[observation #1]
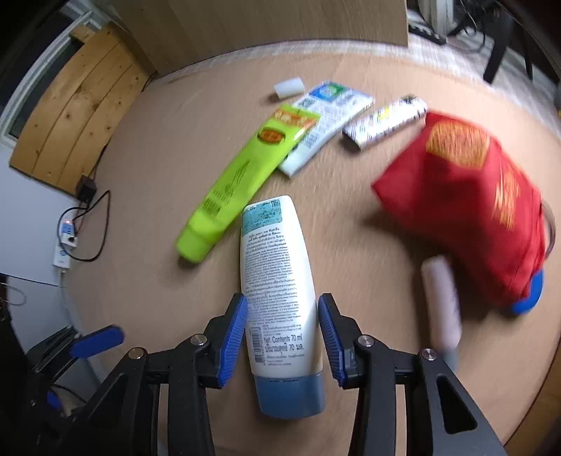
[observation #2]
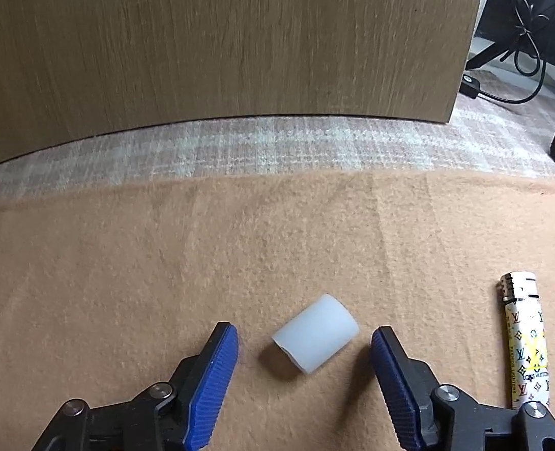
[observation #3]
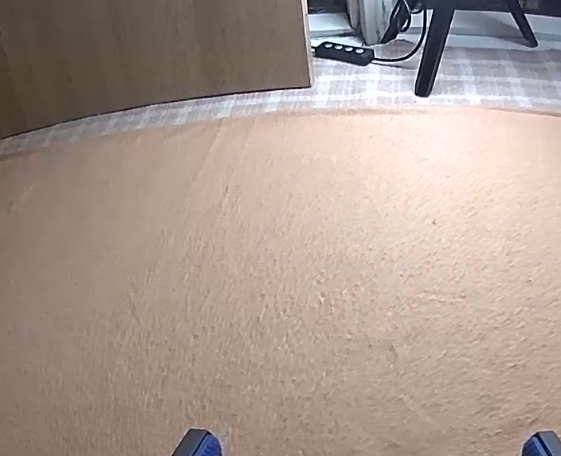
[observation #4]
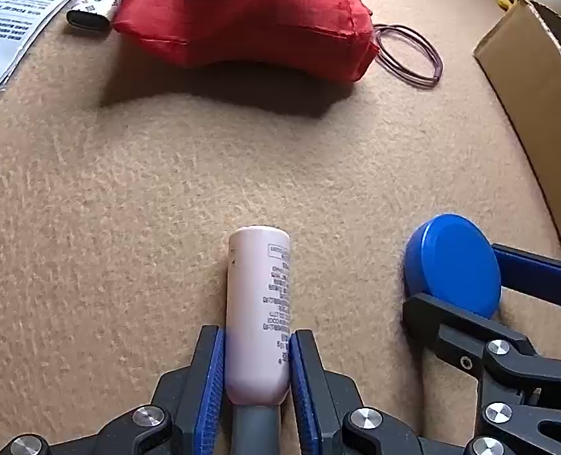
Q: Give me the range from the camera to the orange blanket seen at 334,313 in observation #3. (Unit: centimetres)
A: About 28.8 centimeters from the camera.
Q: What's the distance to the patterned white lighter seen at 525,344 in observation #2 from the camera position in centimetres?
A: Close to 10.3 centimeters.
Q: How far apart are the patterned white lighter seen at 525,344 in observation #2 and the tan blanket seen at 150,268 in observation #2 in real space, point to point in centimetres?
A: roughly 18.2 centimeters
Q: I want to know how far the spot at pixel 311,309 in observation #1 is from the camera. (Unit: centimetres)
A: 11.5 centimeters.
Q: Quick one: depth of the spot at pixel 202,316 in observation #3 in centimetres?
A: Its depth is about 30.9 centimeters.
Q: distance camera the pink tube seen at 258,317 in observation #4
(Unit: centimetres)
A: 11.5 centimeters, roughly.
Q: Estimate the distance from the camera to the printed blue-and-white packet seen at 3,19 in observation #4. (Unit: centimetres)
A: Roughly 13.7 centimeters from the viewpoint.
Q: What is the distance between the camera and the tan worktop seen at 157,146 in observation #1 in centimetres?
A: Approximately 25.2 centimeters.
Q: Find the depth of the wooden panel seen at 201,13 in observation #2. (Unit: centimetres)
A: That's 14.3 centimeters.
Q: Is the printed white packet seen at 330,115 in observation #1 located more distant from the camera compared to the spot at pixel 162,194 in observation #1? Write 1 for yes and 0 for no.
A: 0
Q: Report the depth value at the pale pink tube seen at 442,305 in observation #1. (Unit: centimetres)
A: About 9.1 centimeters from the camera.
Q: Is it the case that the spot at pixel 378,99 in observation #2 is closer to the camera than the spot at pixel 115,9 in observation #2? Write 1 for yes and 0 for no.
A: 0
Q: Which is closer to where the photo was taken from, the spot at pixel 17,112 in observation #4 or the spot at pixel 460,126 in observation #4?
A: The spot at pixel 17,112 in observation #4 is in front.
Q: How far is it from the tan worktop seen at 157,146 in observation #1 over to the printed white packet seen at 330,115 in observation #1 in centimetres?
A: I'd say 24.2 centimeters.
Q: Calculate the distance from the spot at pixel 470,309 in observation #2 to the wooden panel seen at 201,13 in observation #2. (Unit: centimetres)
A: Approximately 20.9 centimeters.
